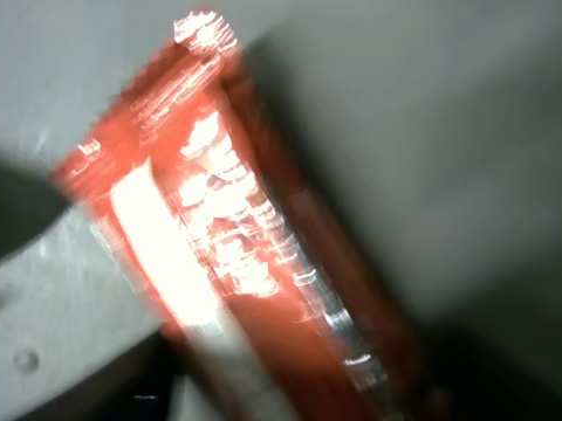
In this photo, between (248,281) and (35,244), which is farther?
(35,244)

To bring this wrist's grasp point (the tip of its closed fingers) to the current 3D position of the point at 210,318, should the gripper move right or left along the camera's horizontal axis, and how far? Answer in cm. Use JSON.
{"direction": "left", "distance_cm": 2.0}

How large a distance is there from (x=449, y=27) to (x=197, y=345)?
87mm

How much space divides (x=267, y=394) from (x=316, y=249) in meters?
0.030

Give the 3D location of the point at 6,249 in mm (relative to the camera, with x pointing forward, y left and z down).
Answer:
(99, 67, 10)

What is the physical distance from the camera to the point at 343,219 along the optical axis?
0.089 meters

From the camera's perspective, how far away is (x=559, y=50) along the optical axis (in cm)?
8.1

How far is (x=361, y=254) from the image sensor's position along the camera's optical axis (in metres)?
0.090

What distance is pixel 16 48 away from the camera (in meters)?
0.094

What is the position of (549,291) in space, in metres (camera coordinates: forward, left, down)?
(0.086, -0.065, 0.020)

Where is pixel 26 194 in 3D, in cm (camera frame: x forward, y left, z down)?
(9.7, 6.2, -0.4)

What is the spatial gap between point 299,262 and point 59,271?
0.065 meters

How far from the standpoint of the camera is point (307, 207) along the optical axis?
0.080m

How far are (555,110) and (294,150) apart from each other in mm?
61

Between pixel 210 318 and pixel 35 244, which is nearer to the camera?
pixel 210 318

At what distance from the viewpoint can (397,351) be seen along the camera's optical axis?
0.079 metres

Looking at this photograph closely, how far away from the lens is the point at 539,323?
0.087 m

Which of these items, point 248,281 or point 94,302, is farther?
point 94,302

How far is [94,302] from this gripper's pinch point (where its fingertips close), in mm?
54

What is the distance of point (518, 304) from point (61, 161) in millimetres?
116

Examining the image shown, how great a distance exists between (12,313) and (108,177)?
0.178ft

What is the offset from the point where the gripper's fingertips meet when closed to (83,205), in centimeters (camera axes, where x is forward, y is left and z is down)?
(0.1, 5.4, -3.5)

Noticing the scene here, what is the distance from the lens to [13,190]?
0.318 feet

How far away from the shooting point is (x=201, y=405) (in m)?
0.094
